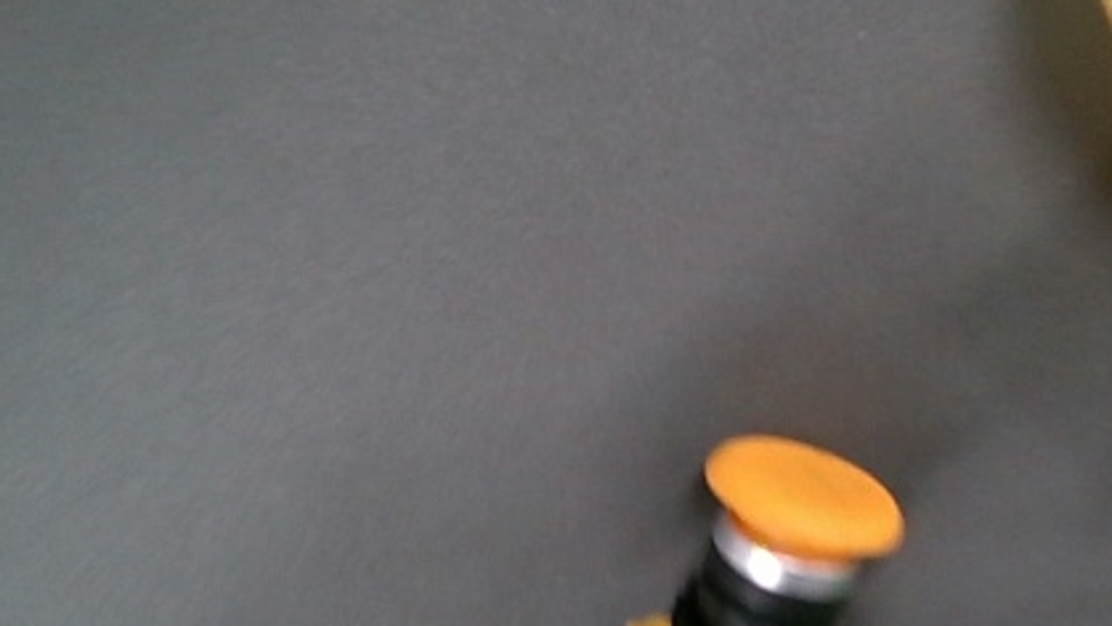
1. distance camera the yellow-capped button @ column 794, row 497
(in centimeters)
19.4 centimeters
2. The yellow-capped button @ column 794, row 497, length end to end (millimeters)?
39 millimeters
